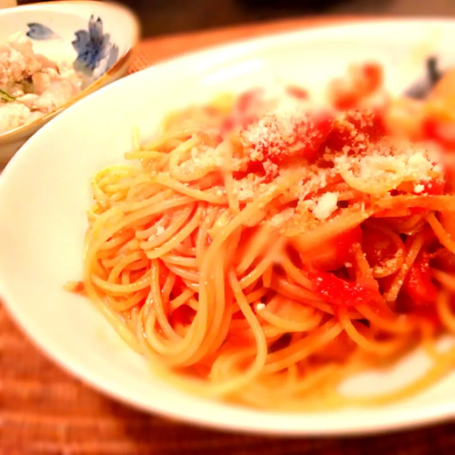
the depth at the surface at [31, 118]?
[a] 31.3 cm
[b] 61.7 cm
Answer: [a]
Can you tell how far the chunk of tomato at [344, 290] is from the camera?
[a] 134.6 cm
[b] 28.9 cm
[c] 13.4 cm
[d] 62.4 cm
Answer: [b]
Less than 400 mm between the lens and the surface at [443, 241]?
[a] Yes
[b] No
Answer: [a]
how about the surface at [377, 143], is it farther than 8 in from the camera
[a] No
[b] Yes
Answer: [b]
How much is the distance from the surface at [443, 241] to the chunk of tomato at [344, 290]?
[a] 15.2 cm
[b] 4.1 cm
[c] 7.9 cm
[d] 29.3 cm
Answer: [b]
